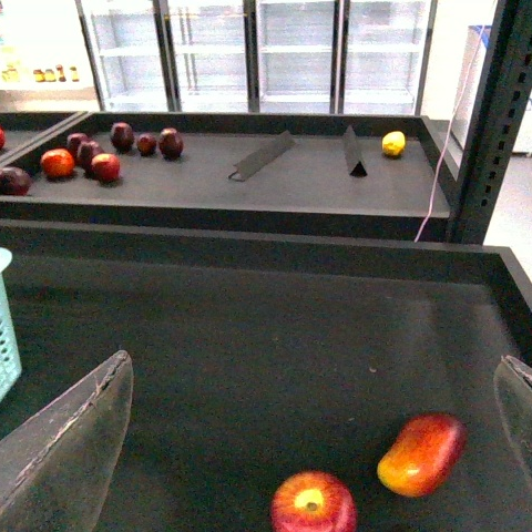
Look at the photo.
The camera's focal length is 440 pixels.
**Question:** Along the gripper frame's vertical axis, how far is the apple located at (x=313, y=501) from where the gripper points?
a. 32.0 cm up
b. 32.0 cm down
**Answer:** b

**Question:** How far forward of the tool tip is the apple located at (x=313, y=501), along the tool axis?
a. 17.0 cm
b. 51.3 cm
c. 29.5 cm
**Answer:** a

